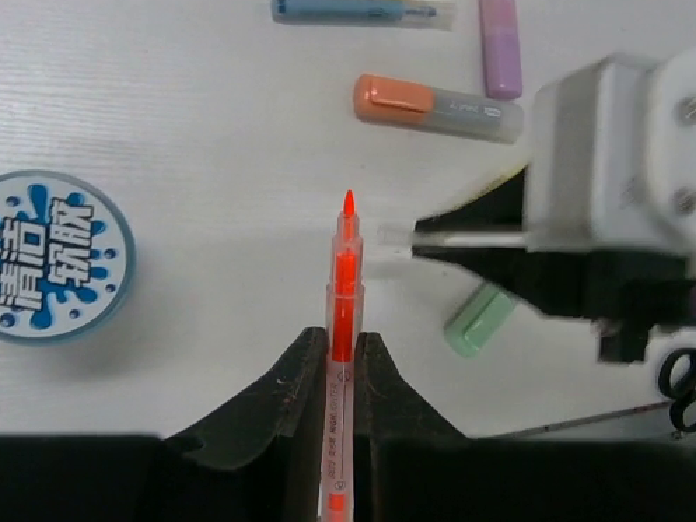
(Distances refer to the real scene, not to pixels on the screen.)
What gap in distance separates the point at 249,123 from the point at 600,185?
218 millimetres

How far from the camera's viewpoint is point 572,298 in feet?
0.580

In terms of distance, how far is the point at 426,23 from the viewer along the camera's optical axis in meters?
0.348

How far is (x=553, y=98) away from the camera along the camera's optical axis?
0.461 ft

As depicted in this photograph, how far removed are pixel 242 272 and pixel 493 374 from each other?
0.174 m

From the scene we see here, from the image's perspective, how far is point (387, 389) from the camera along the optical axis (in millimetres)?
99

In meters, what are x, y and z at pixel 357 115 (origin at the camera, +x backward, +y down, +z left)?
(-0.325, -0.085, -0.006)

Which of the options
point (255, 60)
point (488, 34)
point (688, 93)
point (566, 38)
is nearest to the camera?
point (688, 93)

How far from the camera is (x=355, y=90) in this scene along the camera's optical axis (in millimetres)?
321

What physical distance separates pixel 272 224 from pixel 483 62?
7.20 inches

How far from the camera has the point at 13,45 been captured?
0.851ft

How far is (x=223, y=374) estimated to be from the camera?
28.5 centimetres

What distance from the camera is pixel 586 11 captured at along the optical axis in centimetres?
40.3

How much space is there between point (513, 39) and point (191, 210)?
0.763 feet

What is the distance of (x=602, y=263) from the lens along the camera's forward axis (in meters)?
0.164

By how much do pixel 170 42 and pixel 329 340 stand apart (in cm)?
21.7

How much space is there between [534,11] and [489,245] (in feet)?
0.790

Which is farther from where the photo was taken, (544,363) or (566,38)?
(566,38)

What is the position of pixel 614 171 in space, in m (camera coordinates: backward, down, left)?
(-0.119, -0.020, -0.058)

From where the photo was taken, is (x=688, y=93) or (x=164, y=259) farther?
(x=164, y=259)

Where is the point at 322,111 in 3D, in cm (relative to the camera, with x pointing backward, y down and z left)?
(-31.7, -8.6, 1.4)

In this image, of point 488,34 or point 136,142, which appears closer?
point 136,142

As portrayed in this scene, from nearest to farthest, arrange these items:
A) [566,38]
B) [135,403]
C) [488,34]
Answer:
[135,403]
[488,34]
[566,38]
